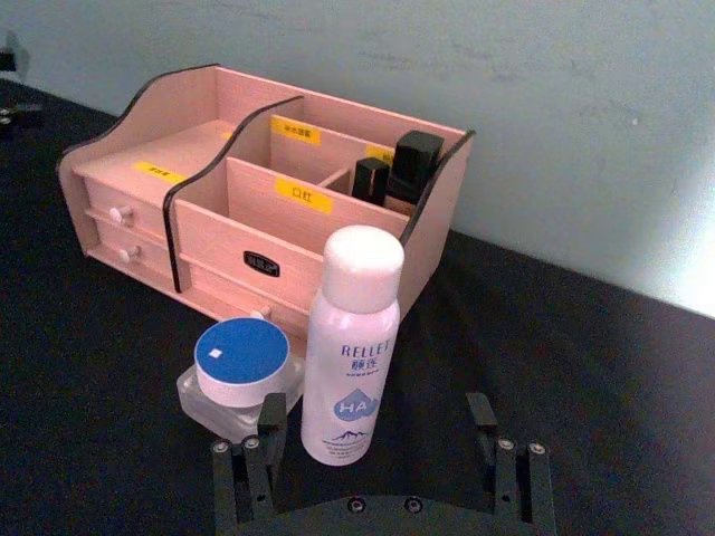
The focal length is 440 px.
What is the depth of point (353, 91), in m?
0.490
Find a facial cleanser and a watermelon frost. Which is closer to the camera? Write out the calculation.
Facial cleanser: pixel (352, 347), depth ≈ 19.9 cm
Watermelon frost: pixel (242, 370), depth ≈ 24.2 cm
Comparison: 19.9 < 24.2
Closer to the camera: facial cleanser
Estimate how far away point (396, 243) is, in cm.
19.5
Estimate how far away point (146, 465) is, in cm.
25.0
